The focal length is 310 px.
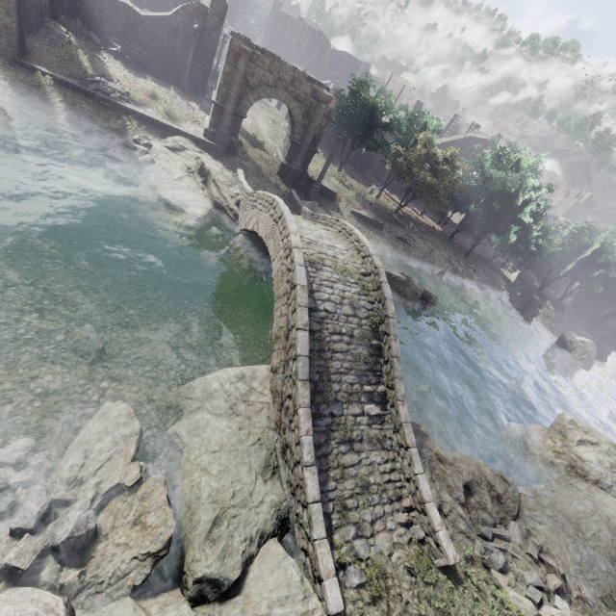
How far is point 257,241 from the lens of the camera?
16188 millimetres

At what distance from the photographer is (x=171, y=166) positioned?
17.5m

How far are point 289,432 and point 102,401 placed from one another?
16.9 ft

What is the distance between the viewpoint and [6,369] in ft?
26.0

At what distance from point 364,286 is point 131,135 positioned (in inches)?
650

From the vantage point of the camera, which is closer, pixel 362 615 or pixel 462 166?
pixel 362 615

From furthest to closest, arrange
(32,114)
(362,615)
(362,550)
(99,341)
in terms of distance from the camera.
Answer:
(32,114) → (99,341) → (362,550) → (362,615)

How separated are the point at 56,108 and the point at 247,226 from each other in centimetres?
1208

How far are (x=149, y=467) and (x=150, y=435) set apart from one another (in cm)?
123

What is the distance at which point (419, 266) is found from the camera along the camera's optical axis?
29.9 meters

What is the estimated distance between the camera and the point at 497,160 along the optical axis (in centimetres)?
3516

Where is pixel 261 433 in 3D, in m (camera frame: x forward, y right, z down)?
(8.77, -1.33, 3.57)

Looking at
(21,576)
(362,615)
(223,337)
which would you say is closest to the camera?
(21,576)

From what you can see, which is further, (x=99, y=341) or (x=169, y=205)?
(x=169, y=205)

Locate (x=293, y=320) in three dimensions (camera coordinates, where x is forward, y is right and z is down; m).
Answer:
(9.48, -0.46, 0.37)

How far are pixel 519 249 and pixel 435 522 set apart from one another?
1745 inches

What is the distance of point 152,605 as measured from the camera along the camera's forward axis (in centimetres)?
553

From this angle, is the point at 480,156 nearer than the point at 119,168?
No

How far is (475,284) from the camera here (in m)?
36.2

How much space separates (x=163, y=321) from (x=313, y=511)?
824 centimetres

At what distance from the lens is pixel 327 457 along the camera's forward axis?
28.5 ft

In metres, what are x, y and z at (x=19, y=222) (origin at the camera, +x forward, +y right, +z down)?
(11.82, -11.06, -3.27)

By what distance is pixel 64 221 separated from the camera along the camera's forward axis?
12.9m
